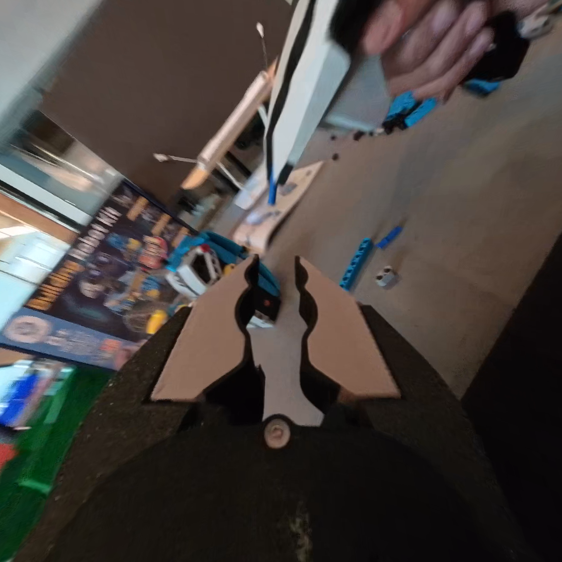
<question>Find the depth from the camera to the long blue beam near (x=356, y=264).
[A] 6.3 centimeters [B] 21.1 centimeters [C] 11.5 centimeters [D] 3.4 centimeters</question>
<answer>[B] 21.1 centimeters</answer>
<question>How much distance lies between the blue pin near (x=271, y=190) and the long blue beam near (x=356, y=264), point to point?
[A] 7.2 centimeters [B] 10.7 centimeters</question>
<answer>[B] 10.7 centimeters</answer>
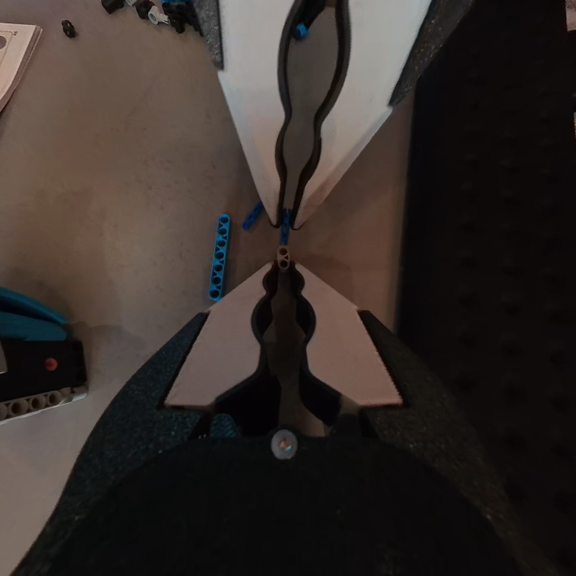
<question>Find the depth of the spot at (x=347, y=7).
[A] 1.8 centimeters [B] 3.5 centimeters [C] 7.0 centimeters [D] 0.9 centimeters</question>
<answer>[C] 7.0 centimeters</answer>
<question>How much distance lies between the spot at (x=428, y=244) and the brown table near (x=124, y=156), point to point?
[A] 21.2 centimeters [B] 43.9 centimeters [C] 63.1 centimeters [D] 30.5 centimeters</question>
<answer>[A] 21.2 centimeters</answer>
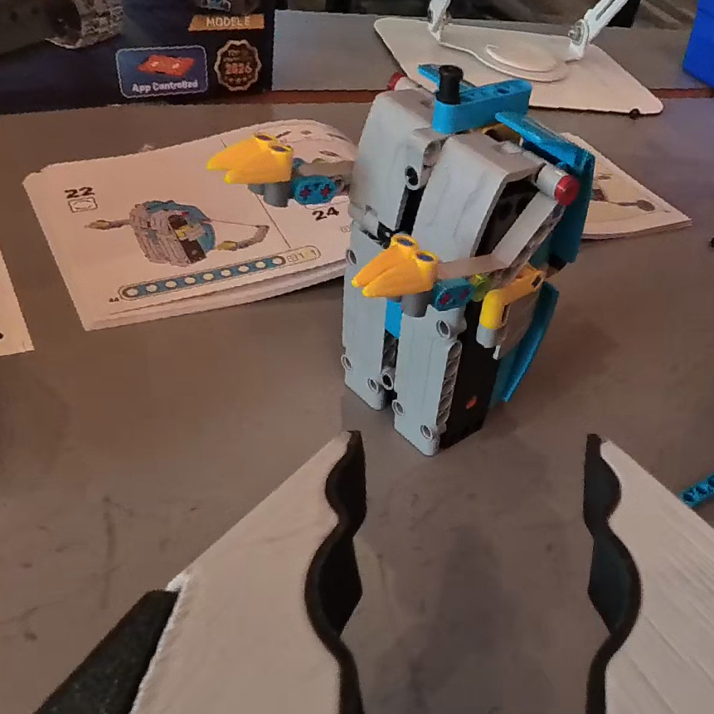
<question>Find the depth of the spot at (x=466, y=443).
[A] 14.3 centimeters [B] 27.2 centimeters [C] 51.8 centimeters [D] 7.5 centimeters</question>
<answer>[B] 27.2 centimeters</answer>
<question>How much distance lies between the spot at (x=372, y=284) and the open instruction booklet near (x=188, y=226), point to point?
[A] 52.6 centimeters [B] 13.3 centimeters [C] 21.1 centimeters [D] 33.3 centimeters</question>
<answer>[C] 21.1 centimeters</answer>
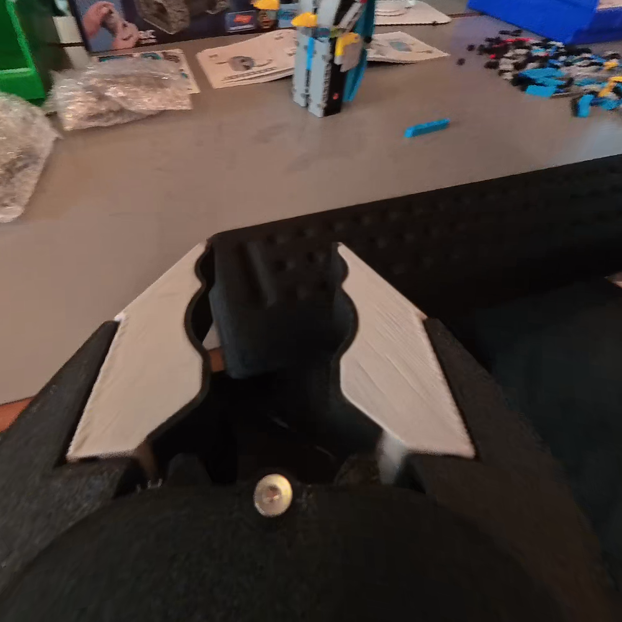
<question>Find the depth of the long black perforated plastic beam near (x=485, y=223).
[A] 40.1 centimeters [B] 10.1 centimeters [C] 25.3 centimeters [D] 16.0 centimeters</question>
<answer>[C] 25.3 centimeters</answer>
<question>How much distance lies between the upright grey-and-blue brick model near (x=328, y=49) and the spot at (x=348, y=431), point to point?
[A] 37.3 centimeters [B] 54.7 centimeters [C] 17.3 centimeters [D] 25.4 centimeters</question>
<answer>[A] 37.3 centimeters</answer>
